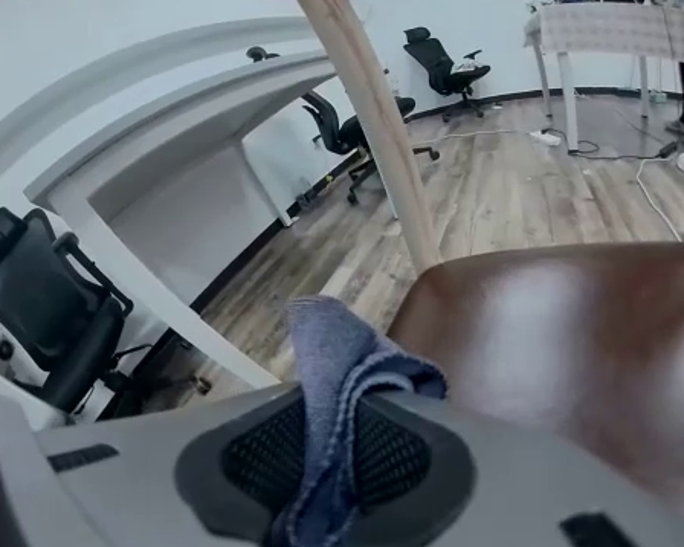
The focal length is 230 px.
**Question:** Guess how far the cloth at (338, 402) is from the lens.
a. 1.8 inches b. 3.3 inches
**Answer:** b

**Question:** Along the optical axis, what's the offset from pixel (474, 324) to pixel (174, 332)?
a. 10.9 inches b. 5.7 inches c. 39.8 inches d. 20.8 inches
**Answer:** c

**Question:** Which is at a greater distance from the camera, pixel (449, 274) or pixel (222, 448)?
a. pixel (222, 448) b. pixel (449, 274)
**Answer:** b

**Question:** need distance pixel (449, 274) to the cloth at (338, 402)
a. 10.4 inches b. 5.8 inches
**Answer:** b

**Question:** From the viewpoint of this shot, is pixel (179, 454) under 3 inches away?
a. No b. Yes
**Answer:** b

**Question:** How far is pixel (287, 168) from me, looking through this camera?
a. 66.7 inches b. 117.5 inches
**Answer:** a

